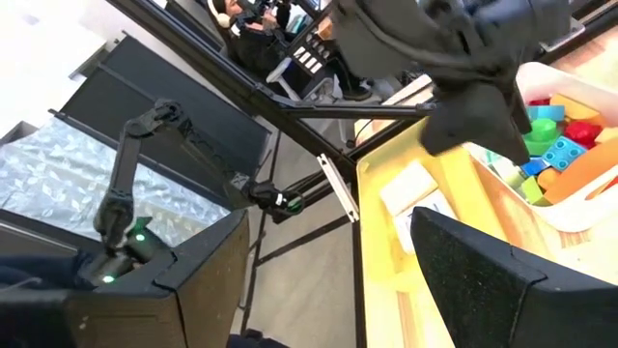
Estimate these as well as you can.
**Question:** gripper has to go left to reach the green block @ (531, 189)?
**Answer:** no

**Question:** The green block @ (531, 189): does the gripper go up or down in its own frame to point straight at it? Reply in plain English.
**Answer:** To aim directly at the green block @ (531, 189), the end effector must shift, in its own frame, down.

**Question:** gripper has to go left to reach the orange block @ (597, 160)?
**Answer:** no

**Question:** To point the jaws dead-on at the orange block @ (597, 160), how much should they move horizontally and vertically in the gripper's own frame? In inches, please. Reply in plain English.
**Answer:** The alignment correction needed for the orange block @ (597, 160) in the gripper's own frame is 10.8 inches to the right and 1.7 inches down.

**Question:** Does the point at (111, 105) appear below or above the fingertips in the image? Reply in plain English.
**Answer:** The point at (111, 105) appears above the fingertips in the image.

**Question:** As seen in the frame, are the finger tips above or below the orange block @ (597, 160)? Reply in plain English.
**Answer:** In the frame, the finger tips are below the orange block @ (597, 160).

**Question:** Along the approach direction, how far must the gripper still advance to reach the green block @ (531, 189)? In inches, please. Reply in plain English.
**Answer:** The green block @ (531, 189) lies ahead of the gripper tips, along the gripper axis, by 9.7 inches.

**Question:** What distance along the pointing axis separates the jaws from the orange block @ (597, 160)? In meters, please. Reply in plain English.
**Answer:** The remaining forward travel before the fingers are even with the orange block @ (597, 160) is 0.195 meters.

